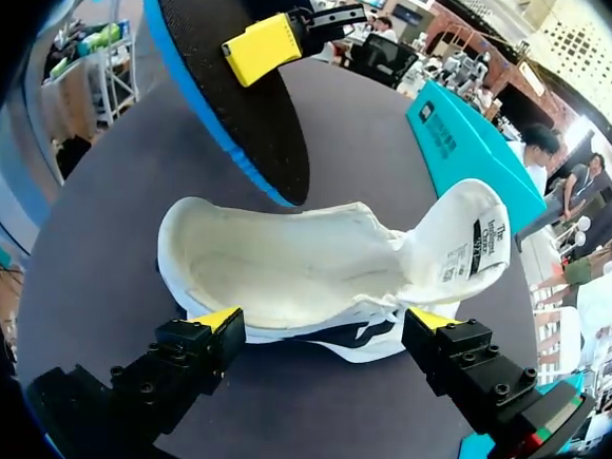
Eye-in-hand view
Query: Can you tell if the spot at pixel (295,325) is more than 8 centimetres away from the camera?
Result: Yes
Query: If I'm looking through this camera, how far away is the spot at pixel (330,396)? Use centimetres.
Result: 16.6 centimetres
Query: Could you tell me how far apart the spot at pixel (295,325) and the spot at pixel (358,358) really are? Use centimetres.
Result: 11.1 centimetres
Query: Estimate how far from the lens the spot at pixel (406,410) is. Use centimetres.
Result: 16.5 centimetres
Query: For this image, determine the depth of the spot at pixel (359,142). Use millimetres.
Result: 382 millimetres
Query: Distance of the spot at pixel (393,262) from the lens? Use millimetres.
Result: 153 millimetres
